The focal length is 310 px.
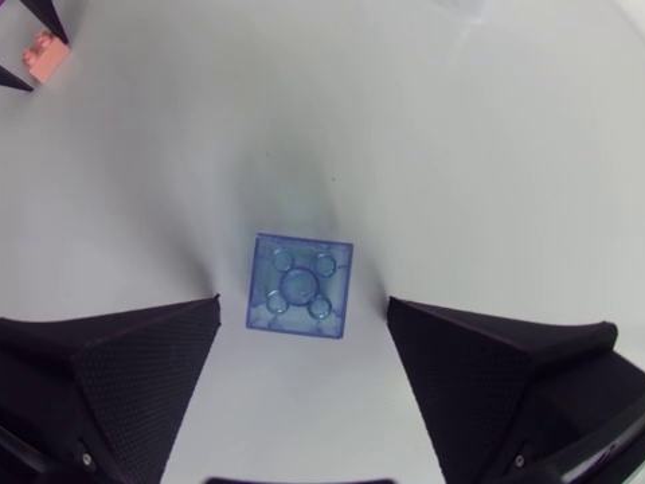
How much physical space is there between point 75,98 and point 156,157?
0.279 feet

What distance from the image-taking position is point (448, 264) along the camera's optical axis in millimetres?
124

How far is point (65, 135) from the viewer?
4.75 inches

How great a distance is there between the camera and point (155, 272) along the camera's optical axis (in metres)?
0.117

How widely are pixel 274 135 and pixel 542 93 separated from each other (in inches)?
6.54

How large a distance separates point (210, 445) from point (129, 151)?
5.67 inches

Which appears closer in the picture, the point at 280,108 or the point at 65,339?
the point at 65,339

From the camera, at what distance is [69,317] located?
0.365 feet

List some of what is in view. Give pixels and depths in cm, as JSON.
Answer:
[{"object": "blue brick", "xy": [298, 285], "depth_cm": 11.6}]

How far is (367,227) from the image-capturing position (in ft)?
0.405

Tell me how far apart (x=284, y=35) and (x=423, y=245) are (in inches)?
4.92

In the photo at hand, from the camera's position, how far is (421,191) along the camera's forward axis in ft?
0.414

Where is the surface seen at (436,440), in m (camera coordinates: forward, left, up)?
(0.080, -0.038, -0.065)

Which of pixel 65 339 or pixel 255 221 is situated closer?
pixel 65 339

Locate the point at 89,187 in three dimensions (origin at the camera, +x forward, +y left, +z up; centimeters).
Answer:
(11.9, 11.6, 2.6)

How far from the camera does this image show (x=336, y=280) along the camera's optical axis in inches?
4.58

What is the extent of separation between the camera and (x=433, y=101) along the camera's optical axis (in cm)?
13.1
